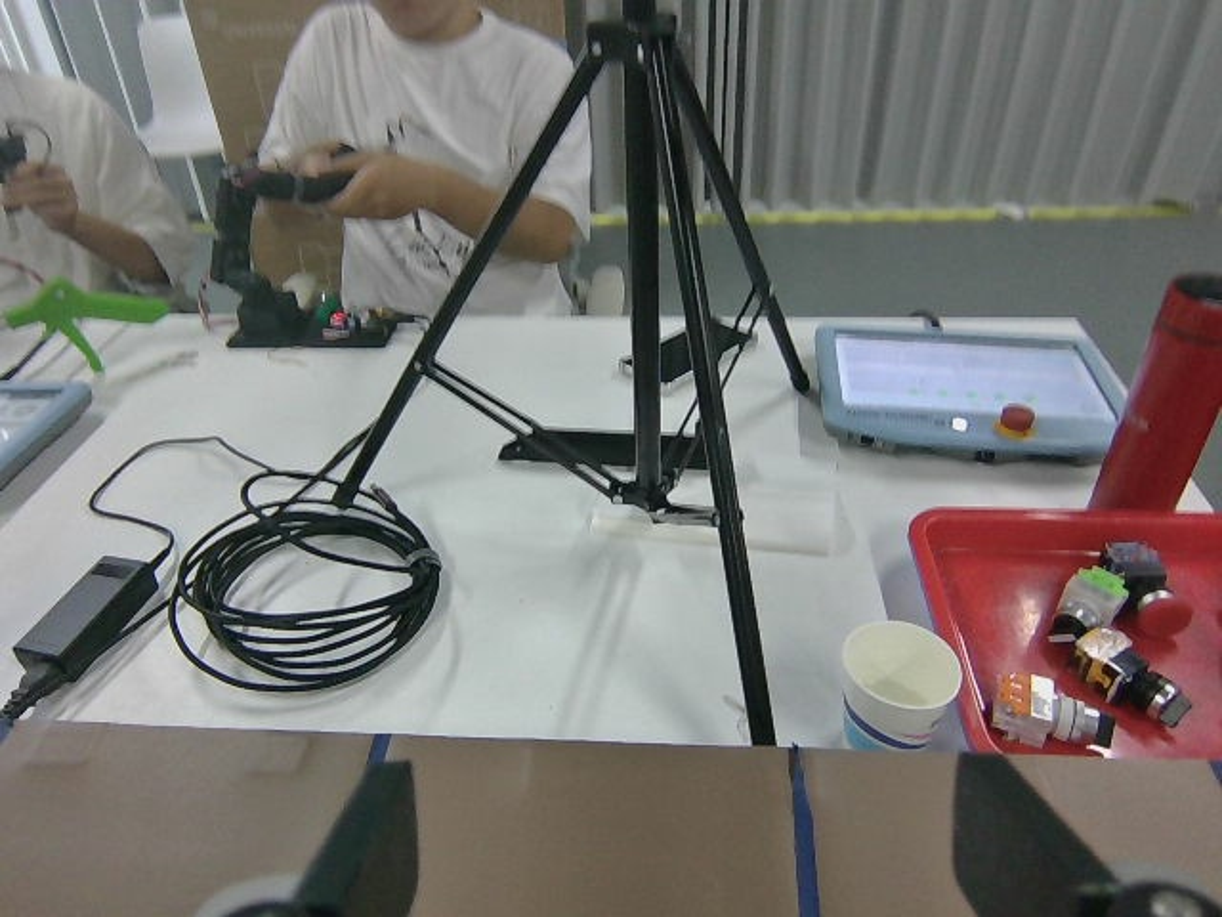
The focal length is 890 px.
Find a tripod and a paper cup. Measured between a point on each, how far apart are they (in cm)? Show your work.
Tripod: at (650, 287), depth ~ 64.5 cm
Paper cup: at (902, 690), depth ~ 53.8 cm
Offset in the image plane ~ 30.4 cm
Depth offset = 64.5 - 53.8 = 10.7 cm
Distance = sqrt(offset in the image plane**2 + depth offset**2) = sqrt(30.4**2 + 10.7**2) = 32.2 cm
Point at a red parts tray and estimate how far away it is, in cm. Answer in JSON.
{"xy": [1041, 575], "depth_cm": 71.0}
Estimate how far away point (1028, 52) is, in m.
2.968
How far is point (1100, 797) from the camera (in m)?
0.477
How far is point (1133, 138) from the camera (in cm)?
310.6
